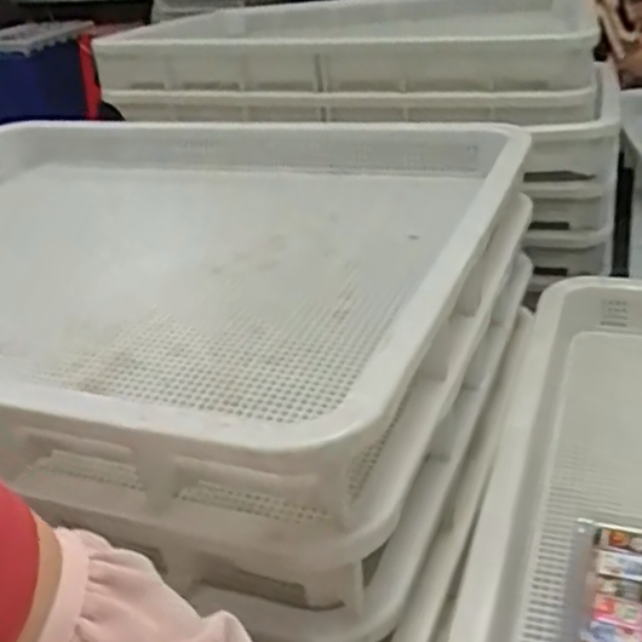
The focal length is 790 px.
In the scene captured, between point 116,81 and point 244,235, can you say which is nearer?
point 244,235

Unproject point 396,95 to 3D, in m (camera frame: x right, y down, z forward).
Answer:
(0.086, -0.256, 0.891)

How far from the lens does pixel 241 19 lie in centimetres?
133.8

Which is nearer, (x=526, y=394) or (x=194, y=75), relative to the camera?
(x=526, y=394)

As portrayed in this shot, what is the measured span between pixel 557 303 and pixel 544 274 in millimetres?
282

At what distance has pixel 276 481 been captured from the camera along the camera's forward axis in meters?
0.390

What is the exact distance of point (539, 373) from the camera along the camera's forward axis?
0.643 metres

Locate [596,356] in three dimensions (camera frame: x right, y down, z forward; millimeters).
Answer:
(251, 33, 713)

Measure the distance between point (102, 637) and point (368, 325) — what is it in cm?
27.2

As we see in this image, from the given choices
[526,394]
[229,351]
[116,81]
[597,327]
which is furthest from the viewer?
[116,81]

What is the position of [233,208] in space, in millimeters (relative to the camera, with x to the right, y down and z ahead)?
(-80, -102, 718)

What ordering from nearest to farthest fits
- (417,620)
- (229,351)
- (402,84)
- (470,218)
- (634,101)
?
(417,620), (229,351), (470,218), (402,84), (634,101)

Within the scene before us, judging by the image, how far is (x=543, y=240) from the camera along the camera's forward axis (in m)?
0.965

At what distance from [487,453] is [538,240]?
0.455m

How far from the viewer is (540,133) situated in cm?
84.1

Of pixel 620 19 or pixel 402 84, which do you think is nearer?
pixel 402 84

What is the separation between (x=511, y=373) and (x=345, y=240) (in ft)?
0.592

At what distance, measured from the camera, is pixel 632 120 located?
54.02 inches

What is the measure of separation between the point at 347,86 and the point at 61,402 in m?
0.648

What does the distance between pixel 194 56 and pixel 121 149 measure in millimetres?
156

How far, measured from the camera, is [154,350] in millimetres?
511

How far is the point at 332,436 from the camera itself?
1.128 feet

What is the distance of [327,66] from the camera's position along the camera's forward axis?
2.980 feet
